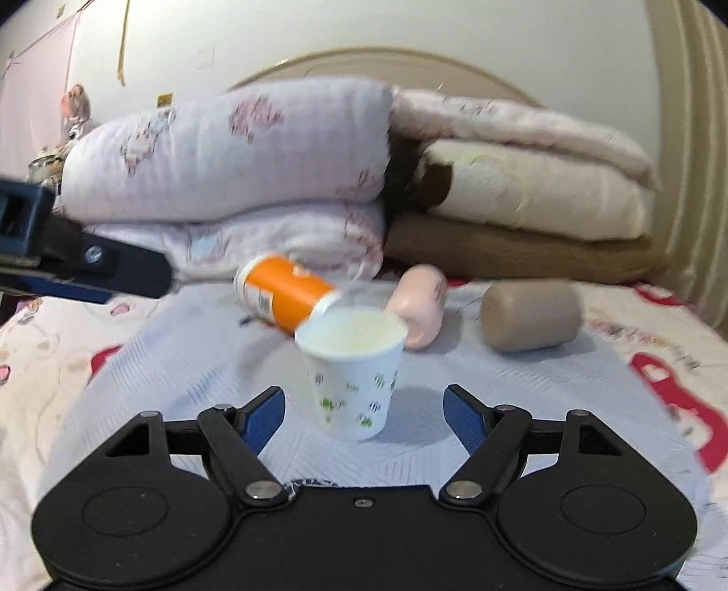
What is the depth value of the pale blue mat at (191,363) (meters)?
Roughly 0.322 meters
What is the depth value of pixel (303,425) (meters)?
Roughly 0.255 meters
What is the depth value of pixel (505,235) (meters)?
Roughly 0.569 meters
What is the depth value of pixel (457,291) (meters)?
Roughly 0.521 meters
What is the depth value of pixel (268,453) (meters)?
Roughly 0.227 meters
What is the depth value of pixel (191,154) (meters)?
Roughly 0.421 meters
